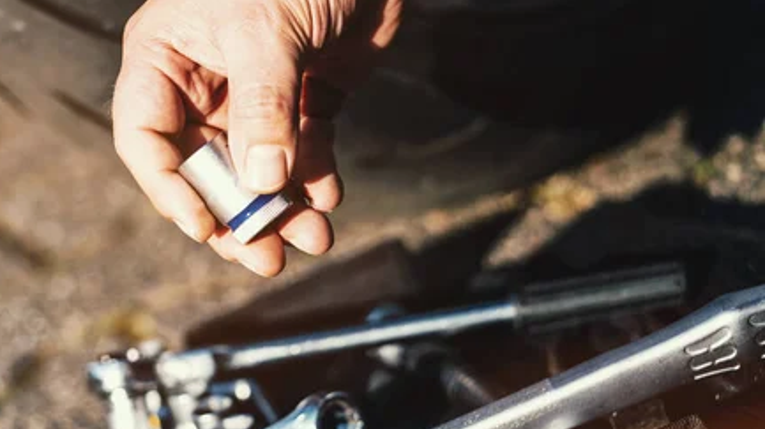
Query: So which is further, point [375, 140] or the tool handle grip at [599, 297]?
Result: Point [375, 140]
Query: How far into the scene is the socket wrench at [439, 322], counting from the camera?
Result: About 69.1 cm
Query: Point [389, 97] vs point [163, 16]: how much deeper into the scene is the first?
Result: About 15.6 cm
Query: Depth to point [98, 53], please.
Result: About 74.4 cm
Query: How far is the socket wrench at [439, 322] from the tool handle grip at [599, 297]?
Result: About 6.5 cm
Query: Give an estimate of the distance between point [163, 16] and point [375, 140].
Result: About 20.1 cm
